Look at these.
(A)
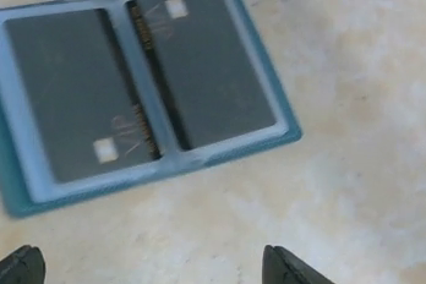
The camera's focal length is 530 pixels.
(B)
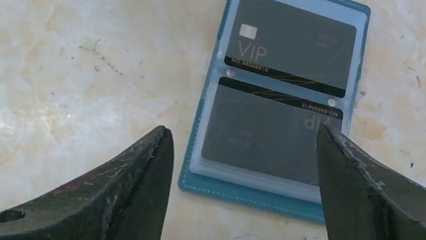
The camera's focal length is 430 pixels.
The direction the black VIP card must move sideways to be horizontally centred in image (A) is right.
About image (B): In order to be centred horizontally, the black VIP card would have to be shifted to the left.
